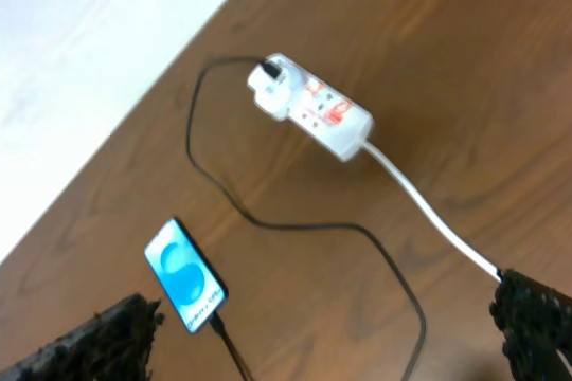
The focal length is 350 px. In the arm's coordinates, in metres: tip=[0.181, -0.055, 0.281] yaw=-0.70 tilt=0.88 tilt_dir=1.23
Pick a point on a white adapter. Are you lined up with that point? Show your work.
White adapter: at (296, 96)
Where the gripper would land if lowered vertically: (423, 322)
Gap right in the image ≈ -0.124 m
Gap up in the image ≈ 0.273 m
Image right, in the arm's axes = (cos(yaw), sin(yaw)) = (cos(-0.70), sin(-0.70)) = (0.765, -0.644)
Image up, in the arm's axes = (-sin(yaw), cos(yaw)) = (0.644, 0.765)
Move = gap right × image right + gap up × image up = -0.124 × (0.765, -0.644) + 0.273 × (0.644, 0.765) = (0.081, 0.289) m
Target = tip + move = (0.181, -0.055) + (0.081, 0.289) = (0.262, 0.234) m
Length of the move = √(0.081² + 0.289²) = 0.300 m
Lined up (within 0.02 m)? 0.300 ≥ 0.02, so no
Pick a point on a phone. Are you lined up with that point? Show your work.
Phone: at (194, 287)
Where the gripper would land if lowered vertically: (423, 322)
Gap right in the image ≈ -0.289 m
Gap up in the image ≈ 0.043 m
Image right, in the arm's axes = (cos(yaw), sin(yaw)) = (cos(-0.70), sin(-0.70)) = (0.765, -0.644)
Image up, in the arm's axes = (-sin(yaw), cos(yaw)) = (0.644, 0.765)
Move = gap right × image right + gap up × image up = -0.289 × (0.765, -0.644) + 0.043 × (0.644, 0.765) = (-0.193, 0.219) m
Target = tip + move = (0.181, -0.055) + (-0.193, 0.219) = (-0.012, 0.164) m
Length of the move = √((-0.193)² + 0.219²) = 0.292 m
Lined up (within 0.02 m)? 0.292 ≥ 0.02, so no
